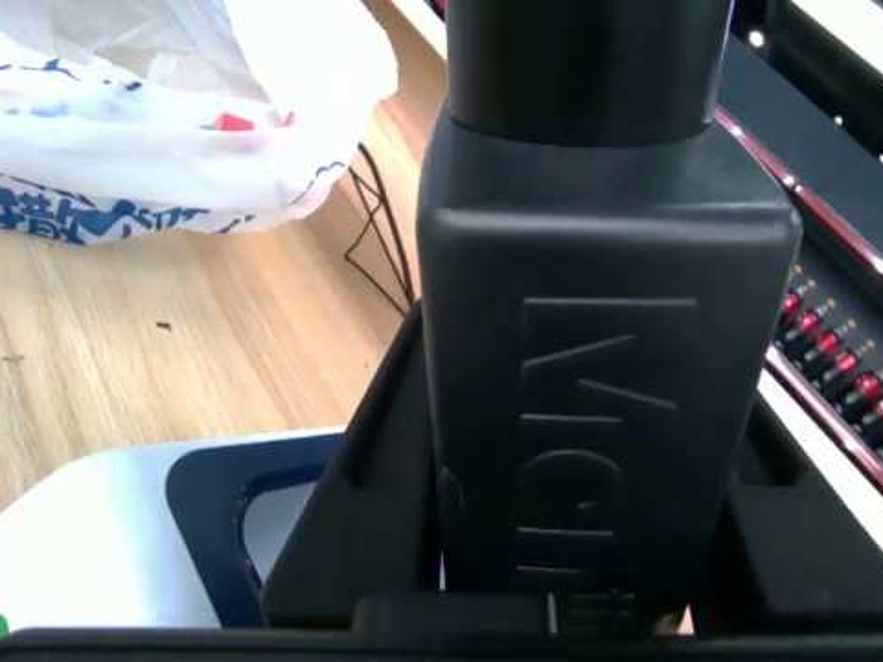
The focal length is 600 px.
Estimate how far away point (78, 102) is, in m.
0.18
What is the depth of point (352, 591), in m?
0.07
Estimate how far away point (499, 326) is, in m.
0.06
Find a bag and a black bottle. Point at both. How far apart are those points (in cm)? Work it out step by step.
Bag: at (131, 118), depth ≈ 19.0 cm
Black bottle: at (609, 223), depth ≈ 5.6 cm
Offset in the image plane ≈ 14.2 cm
Depth offset = 19.0 - 5.6 = 13.4 cm
Distance = √(offset in the image plane² + depth offset²) = √(14.2² + 13.4²) = 19.5 cm
